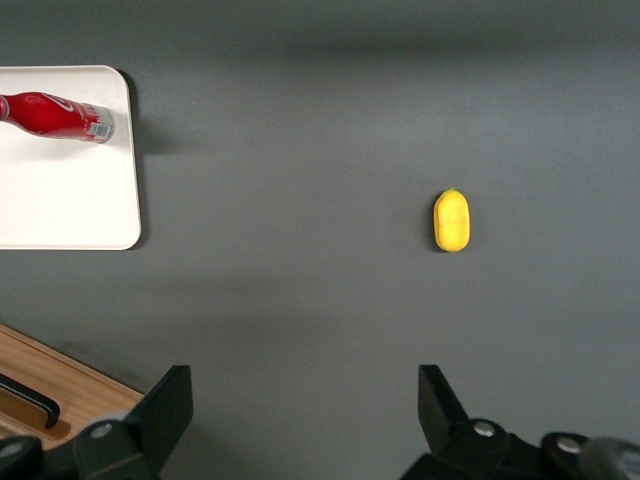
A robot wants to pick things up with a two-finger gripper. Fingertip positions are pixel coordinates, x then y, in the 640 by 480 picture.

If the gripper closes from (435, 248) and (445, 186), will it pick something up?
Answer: Yes

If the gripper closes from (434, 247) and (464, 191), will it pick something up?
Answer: Yes

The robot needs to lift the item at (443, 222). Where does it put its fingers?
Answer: [[426, 220], [472, 219]]

